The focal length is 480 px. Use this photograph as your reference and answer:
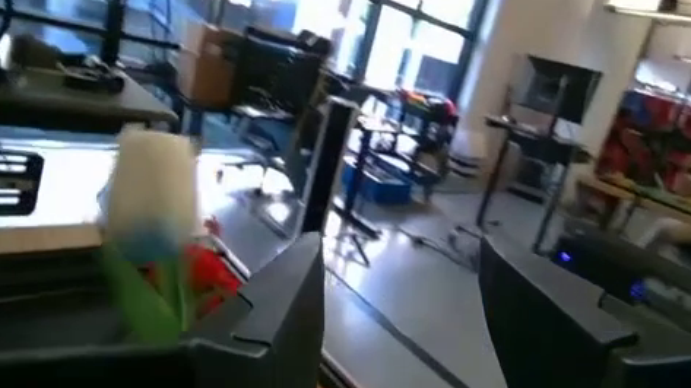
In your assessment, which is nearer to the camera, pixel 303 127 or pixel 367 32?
pixel 303 127

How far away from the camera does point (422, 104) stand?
4322mm

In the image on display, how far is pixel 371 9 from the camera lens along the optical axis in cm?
424.6

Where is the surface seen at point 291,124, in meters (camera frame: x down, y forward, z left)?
(-0.400, 2.742, 0.305)

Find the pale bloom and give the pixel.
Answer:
(154, 196)

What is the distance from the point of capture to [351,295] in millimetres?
2611

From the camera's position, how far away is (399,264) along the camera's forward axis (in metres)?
3.103

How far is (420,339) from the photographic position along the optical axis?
2387 millimetres

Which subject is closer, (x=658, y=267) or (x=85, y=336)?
(x=85, y=336)

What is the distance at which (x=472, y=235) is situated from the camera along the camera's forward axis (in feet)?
12.452

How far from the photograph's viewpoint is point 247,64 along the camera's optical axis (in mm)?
2296

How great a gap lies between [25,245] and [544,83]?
3.247 m

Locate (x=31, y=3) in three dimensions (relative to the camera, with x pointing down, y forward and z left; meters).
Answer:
(-1.090, 2.760, 1.789)

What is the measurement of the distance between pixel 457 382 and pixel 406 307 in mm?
573

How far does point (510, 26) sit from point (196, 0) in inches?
121.32

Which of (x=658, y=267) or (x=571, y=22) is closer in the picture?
(x=658, y=267)

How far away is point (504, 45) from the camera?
4786 mm

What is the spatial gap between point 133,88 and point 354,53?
3.475 meters
